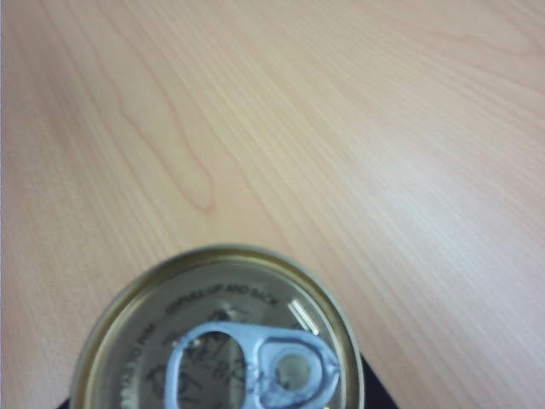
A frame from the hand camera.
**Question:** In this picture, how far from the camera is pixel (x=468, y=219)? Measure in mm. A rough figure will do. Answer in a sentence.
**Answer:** It's 177 mm away.

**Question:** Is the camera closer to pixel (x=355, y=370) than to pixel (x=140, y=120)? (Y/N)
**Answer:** Y

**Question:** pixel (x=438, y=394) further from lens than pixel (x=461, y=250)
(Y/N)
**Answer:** N

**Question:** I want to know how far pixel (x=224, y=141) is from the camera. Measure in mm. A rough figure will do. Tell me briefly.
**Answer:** Looks like 209 mm.

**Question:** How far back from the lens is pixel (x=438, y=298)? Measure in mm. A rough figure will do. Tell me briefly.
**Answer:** Roughly 160 mm from the viewpoint.

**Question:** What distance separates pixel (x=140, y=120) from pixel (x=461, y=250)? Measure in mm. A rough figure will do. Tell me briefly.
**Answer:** Approximately 179 mm.

